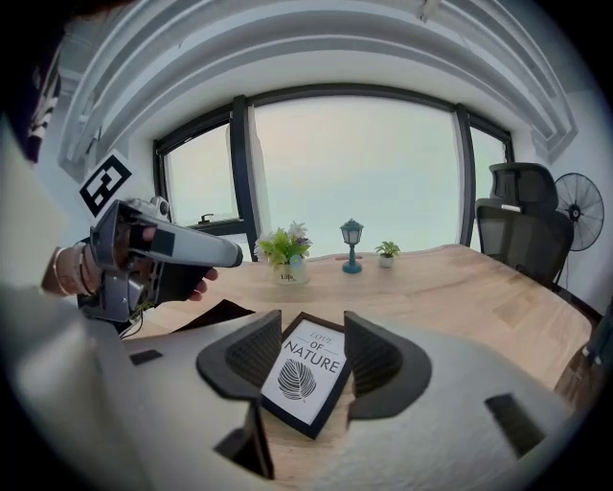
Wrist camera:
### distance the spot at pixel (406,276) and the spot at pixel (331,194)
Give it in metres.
Best guess: 0.663 metres.

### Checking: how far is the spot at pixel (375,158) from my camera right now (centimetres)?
Maybe 81.6 centimetres.

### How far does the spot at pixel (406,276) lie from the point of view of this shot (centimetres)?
It's about 42.7 centimetres away.

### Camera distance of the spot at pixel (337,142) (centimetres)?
It's roughly 80.8 centimetres from the lens.

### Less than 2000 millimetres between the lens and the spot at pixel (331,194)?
yes

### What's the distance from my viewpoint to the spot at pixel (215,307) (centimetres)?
35.5 centimetres from the camera.

